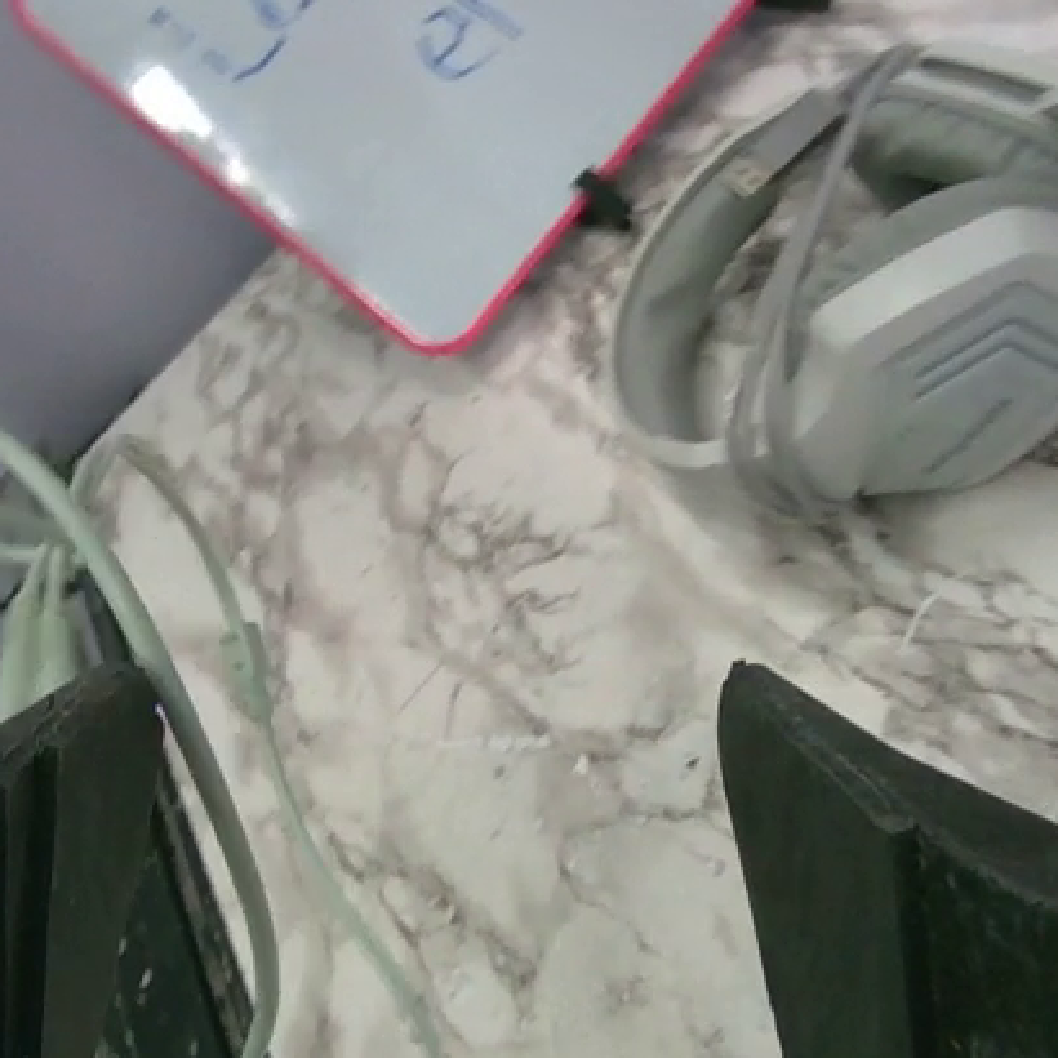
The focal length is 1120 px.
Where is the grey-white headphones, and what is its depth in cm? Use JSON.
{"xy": [935, 344], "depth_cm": 33.3}
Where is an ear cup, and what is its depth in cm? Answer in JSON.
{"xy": [971, 199], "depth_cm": 33.2}
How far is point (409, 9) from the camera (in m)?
0.56
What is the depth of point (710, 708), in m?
0.41
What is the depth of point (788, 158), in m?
0.40
